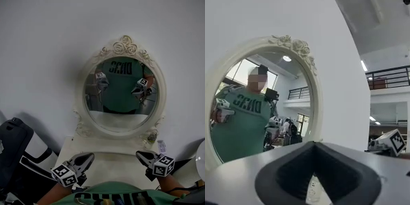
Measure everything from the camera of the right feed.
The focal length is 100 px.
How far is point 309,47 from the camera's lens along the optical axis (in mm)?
553

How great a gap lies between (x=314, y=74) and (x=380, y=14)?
5.631m

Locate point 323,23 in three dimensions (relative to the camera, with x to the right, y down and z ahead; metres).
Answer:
(0.125, -0.643, 0.699)

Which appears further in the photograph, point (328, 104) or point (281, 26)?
point (328, 104)

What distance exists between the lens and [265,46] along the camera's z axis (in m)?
0.363

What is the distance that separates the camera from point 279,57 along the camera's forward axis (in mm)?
449

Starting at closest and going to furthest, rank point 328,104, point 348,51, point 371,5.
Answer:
point 328,104, point 348,51, point 371,5

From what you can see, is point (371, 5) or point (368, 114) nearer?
point (368, 114)

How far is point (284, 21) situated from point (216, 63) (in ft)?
1.242

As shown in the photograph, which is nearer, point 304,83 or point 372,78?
point 304,83

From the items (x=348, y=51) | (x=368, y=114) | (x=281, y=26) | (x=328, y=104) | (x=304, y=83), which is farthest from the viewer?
(x=368, y=114)

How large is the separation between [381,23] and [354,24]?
1.335m

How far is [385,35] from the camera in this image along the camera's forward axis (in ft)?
11.623

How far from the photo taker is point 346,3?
3335mm

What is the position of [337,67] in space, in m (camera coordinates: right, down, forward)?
(0.251, -0.284, 0.807)

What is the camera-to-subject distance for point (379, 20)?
11.010 feet

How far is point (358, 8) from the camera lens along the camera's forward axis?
334.5 centimetres

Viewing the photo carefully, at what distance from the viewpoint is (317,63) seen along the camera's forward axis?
0.599m

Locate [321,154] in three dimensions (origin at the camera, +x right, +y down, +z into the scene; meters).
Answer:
(0.013, 0.052, 0.099)

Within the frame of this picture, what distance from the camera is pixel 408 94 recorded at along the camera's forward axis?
2522 mm

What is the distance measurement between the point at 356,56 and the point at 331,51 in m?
0.813

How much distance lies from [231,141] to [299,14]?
28.40 inches

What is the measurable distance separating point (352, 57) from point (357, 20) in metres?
4.730
